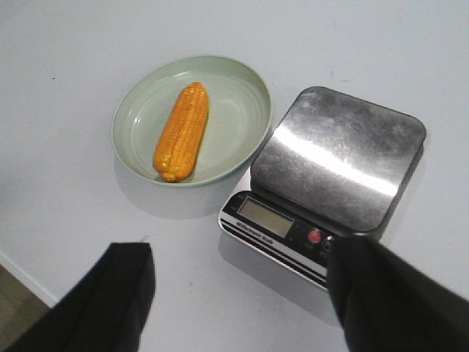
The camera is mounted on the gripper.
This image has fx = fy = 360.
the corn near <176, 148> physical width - 1.7in
